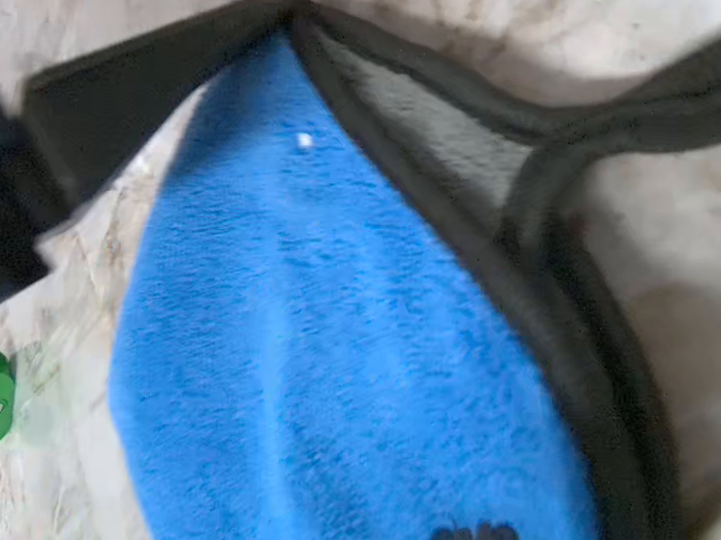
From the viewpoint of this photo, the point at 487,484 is 0.121 m away.
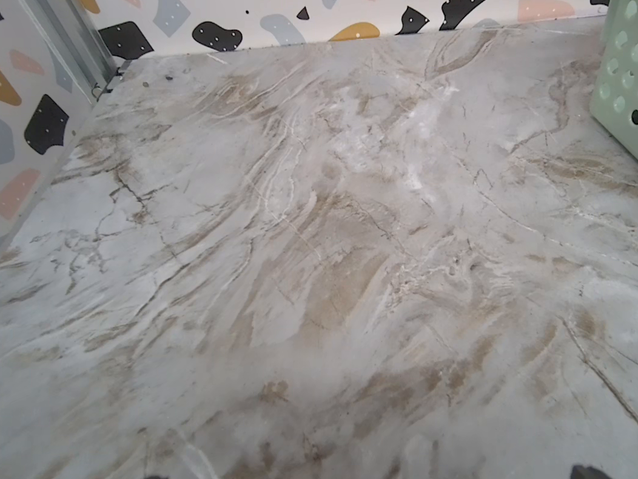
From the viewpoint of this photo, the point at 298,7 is 0.403 m away.
